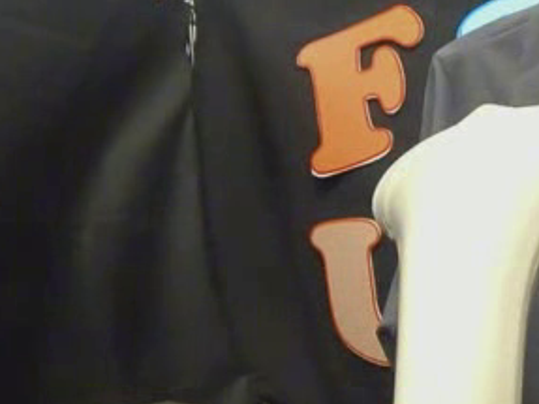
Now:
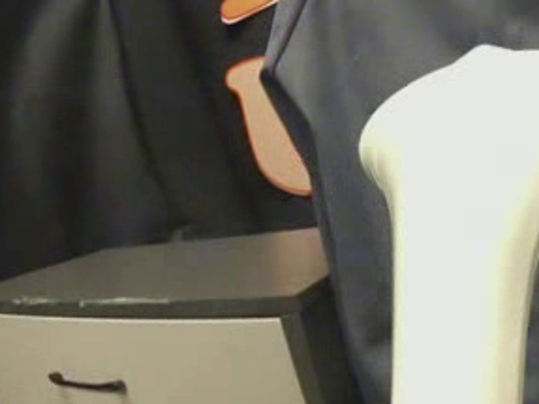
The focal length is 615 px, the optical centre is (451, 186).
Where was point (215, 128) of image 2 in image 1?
[295, 289]
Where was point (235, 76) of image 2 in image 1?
[322, 234]
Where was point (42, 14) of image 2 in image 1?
[121, 135]
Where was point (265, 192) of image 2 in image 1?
[343, 365]
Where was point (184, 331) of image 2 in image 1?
out of view
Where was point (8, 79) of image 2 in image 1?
[77, 203]
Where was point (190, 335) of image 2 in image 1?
out of view
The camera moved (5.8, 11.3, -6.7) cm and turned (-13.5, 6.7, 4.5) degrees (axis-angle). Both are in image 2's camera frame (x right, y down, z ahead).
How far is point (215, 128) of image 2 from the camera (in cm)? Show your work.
Same point in image 1: (295, 289)
Lens distortion: too large to triangulate
Estimated depth ≈ 128.6 cm
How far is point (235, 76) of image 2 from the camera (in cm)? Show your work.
Same point in image 1: (322, 234)
Lens distortion: too large to triangulate
Estimated depth ≈ 122.9 cm
